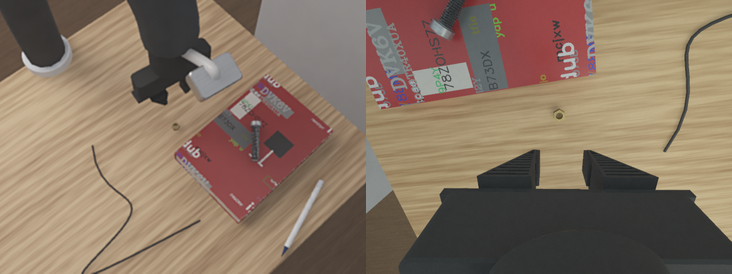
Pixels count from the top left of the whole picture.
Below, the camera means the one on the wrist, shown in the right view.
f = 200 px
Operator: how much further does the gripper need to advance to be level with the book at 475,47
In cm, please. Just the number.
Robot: 7.2
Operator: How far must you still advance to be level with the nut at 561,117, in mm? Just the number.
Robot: 97
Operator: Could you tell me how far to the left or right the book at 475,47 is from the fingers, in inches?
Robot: 3.0 left
